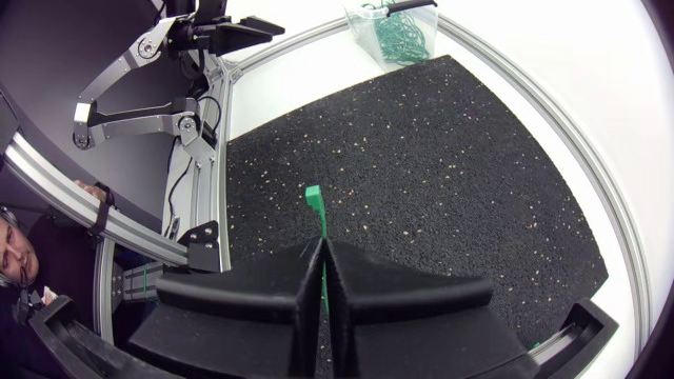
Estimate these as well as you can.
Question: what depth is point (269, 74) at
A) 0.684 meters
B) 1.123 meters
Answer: A)

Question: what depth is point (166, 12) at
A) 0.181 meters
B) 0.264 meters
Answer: B)

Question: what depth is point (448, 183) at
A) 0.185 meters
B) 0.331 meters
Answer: B)

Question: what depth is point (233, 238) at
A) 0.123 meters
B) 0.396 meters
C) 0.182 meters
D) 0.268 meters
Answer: B)

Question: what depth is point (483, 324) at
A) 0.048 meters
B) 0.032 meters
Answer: B)

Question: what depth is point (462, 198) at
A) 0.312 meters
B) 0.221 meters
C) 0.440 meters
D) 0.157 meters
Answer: A)

